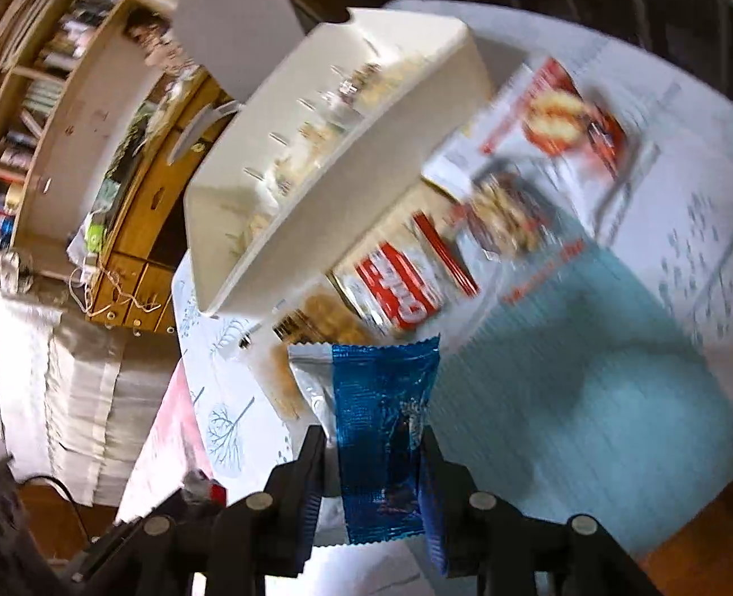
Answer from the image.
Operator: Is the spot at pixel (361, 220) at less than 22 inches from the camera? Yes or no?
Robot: Yes
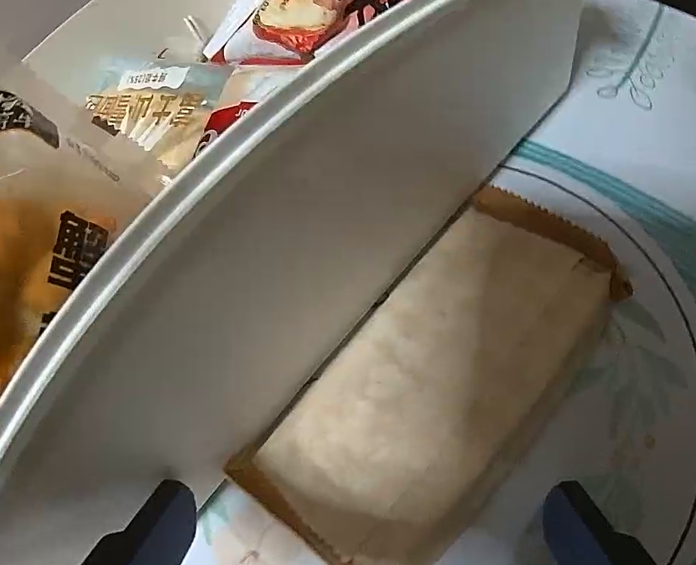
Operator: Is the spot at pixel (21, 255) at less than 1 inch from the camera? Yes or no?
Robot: No
